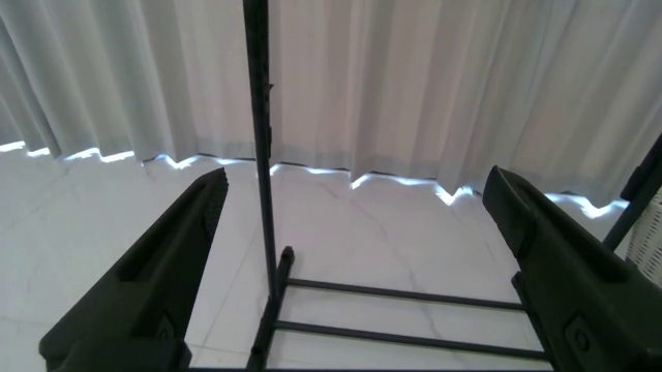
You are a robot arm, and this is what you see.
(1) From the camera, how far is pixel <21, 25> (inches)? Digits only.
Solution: 48.8
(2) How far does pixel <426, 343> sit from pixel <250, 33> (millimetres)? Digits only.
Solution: 814
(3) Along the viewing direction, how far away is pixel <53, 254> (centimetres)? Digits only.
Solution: 104.6
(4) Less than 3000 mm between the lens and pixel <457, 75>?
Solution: yes
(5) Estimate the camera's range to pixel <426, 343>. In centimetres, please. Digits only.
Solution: 85.8
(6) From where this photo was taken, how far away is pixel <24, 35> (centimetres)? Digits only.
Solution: 125.9
